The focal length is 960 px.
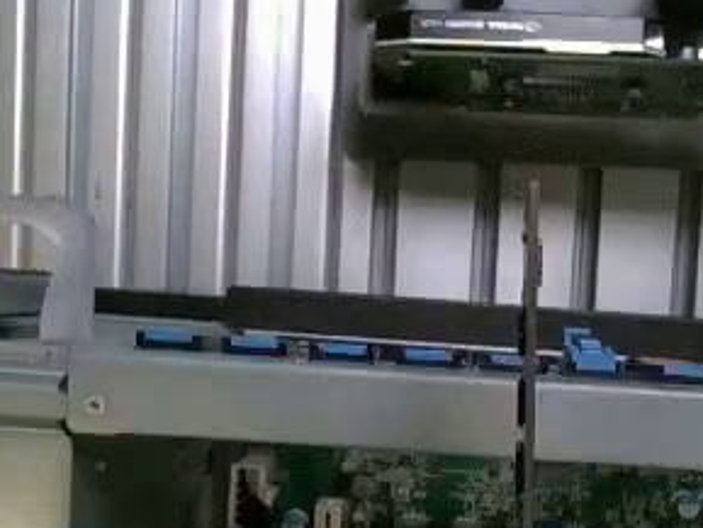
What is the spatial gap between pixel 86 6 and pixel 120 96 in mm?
36

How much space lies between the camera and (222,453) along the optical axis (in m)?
0.351

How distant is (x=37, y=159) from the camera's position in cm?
38.6

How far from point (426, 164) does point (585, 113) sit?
6.4cm

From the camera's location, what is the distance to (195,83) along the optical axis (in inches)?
15.10

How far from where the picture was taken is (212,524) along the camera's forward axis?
0.348 m

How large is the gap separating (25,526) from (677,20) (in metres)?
0.289

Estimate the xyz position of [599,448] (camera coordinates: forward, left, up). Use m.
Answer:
(0.198, -0.053, -0.039)

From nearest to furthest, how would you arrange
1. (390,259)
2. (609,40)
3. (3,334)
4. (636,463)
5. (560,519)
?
(636,463)
(3,334)
(609,40)
(560,519)
(390,259)

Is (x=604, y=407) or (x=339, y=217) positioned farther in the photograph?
(x=339, y=217)

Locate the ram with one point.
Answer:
[531, 368]

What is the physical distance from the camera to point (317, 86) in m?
0.380

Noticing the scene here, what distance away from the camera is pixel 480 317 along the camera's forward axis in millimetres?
356

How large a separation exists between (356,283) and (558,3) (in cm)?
13.0

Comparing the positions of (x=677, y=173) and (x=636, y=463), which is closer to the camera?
(x=636, y=463)

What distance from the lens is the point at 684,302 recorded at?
364mm

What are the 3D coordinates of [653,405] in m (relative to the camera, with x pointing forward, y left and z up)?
(0.197, -0.064, -0.030)

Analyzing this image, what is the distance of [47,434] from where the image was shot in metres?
0.212
